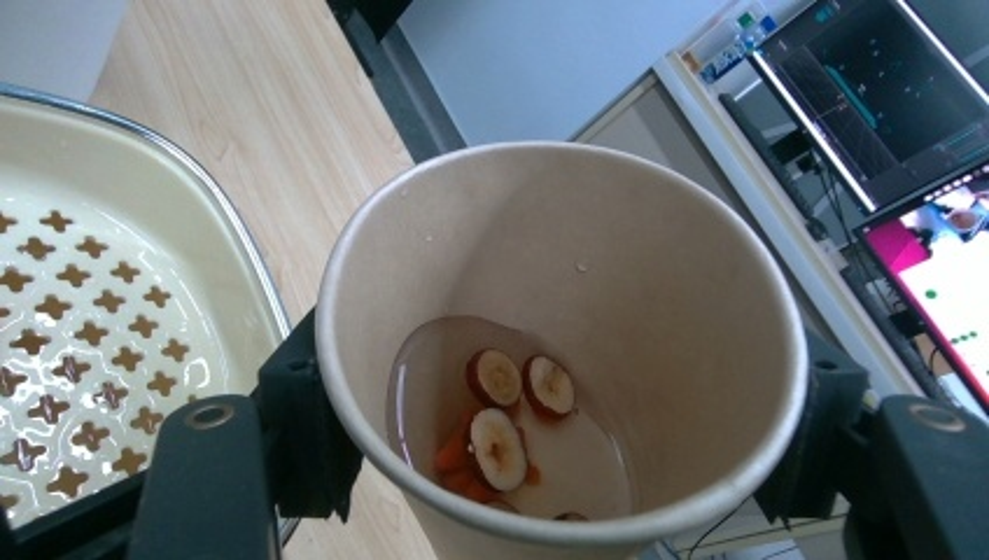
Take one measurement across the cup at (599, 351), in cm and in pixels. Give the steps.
Actual size ≈ 6.7 cm
Opposite edges: (318, 351), (805, 351)
Apparent size = 805 − 318 = 487 px
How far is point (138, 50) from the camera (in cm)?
32.9
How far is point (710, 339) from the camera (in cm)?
9.0
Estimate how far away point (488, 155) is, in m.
0.096
